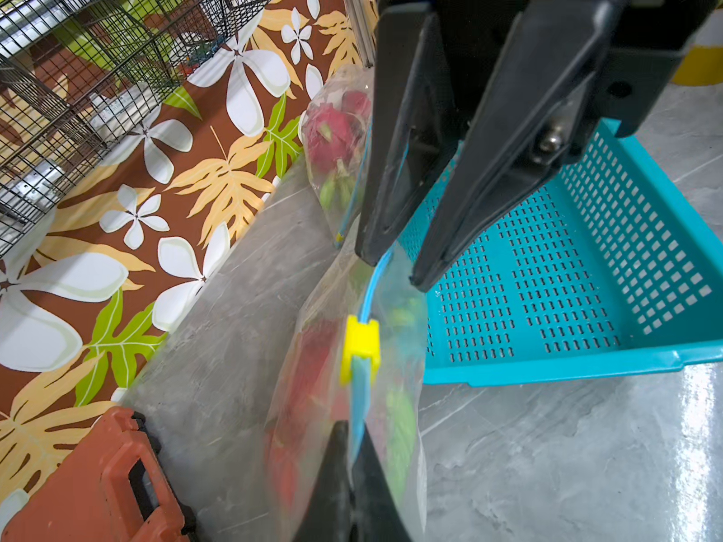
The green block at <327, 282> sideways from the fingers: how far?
I'd need a view that shows the green block, and this one doesn't.

